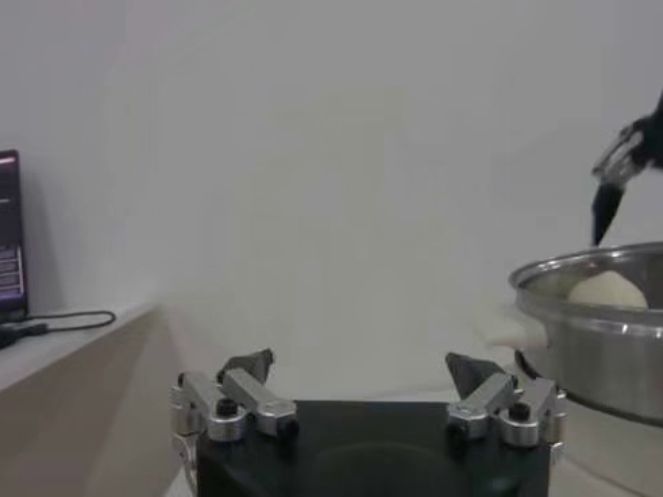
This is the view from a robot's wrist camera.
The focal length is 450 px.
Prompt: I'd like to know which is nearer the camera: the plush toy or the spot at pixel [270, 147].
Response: no plush toy in this image

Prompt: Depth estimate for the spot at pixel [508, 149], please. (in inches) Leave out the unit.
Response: 25.7

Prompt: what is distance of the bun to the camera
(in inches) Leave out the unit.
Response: 15.9

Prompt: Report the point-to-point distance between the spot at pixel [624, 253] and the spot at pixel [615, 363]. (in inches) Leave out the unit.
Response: 8.9

